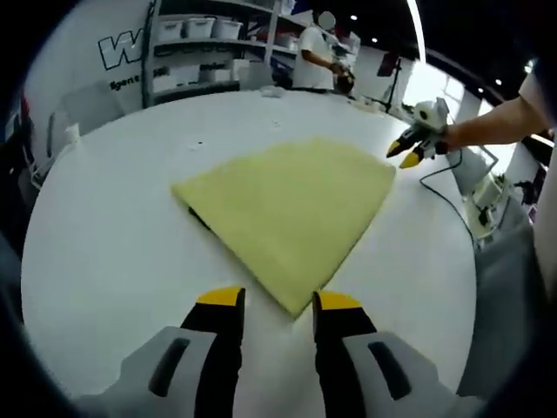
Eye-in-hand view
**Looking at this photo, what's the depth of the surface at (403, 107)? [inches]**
Roughly 111.1 inches from the viewpoint.

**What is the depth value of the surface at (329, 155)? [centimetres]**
It's about 35.6 centimetres away.

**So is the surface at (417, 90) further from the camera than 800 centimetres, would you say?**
no

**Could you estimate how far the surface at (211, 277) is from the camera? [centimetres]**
About 14.8 centimetres from the camera.

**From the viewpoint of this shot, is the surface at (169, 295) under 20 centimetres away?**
yes

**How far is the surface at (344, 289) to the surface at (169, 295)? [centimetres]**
roughly 16.0 centimetres

